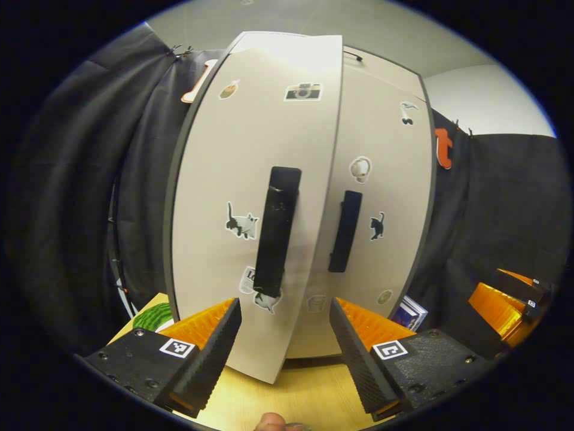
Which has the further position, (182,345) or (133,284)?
(133,284)

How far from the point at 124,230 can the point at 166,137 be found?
17.02 inches

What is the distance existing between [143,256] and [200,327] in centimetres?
73.2

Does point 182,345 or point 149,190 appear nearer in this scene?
point 182,345

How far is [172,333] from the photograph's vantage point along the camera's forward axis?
72mm

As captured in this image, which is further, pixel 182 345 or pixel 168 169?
pixel 168 169

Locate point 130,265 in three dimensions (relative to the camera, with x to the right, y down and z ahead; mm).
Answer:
(-616, 220, 542)

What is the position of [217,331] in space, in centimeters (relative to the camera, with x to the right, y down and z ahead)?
(-4.0, 7.6, 8.6)

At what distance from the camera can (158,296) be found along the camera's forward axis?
629 mm

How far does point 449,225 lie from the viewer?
57.8 cm

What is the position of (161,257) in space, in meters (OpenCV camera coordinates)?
(-0.501, 0.186, 0.630)

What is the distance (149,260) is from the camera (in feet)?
2.01

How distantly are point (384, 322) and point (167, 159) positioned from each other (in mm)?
786

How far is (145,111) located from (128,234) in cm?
57.5

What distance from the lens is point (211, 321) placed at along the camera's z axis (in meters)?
0.10

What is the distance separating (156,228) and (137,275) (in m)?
0.25

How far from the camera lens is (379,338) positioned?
0.243 feet

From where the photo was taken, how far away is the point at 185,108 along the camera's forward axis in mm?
569

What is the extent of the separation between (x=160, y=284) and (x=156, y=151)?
626 mm

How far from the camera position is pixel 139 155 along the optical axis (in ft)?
1.76

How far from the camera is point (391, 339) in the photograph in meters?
0.07
